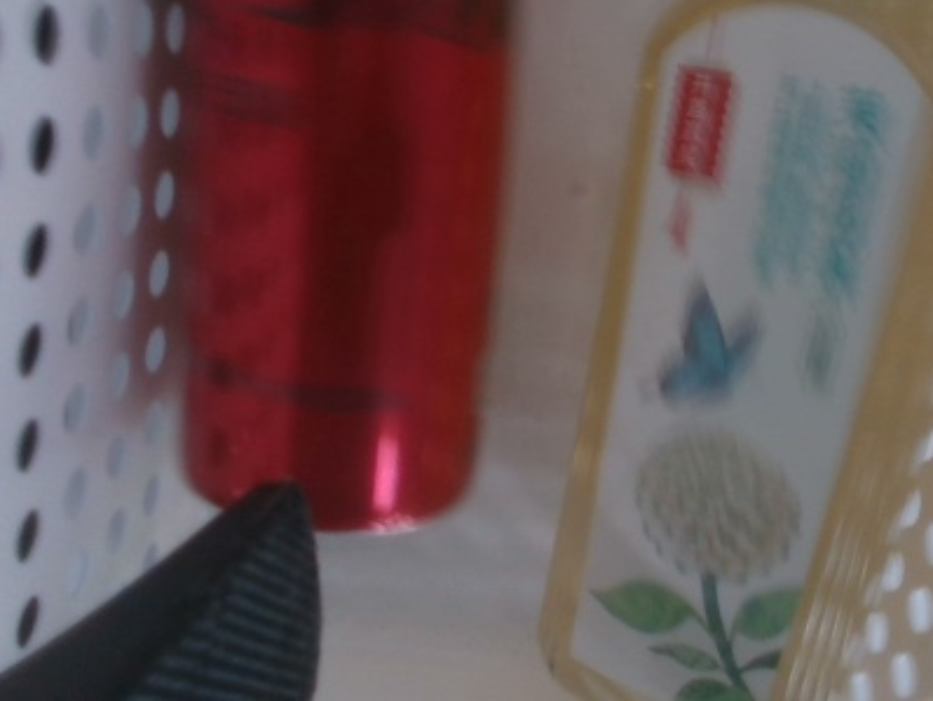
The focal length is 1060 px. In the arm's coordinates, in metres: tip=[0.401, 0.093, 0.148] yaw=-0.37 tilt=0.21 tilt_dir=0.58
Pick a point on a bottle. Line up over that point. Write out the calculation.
Bottle: at (828, 59)
Spot straight below the gripper: (561, 306)
Offset right in the image ≈ 0.040 m
Offset up in the image ≈ 0.054 m
Image right, in the arm's axes = (cos(yaw), sin(yaw)) = (cos(-0.37), sin(-0.37)) = (0.932, -0.362)
Image up, in the arm's axes = (-sin(yaw), cos(yaw)) = (0.362, 0.932)
Move = offset right × image right + offset up × image up = 0.040 × (0.932, -0.362) + 0.054 × (0.362, 0.932) = (0.057, 0.036) m
Goal = tip + move = (0.401, 0.093) + (0.057, 0.036) = (0.458, 0.129) m
Distance to move = √(0.057² + 0.036²) = 0.067 m
Already lined up (within 0.02 m)? 0.067 ≥ 0.02, so no
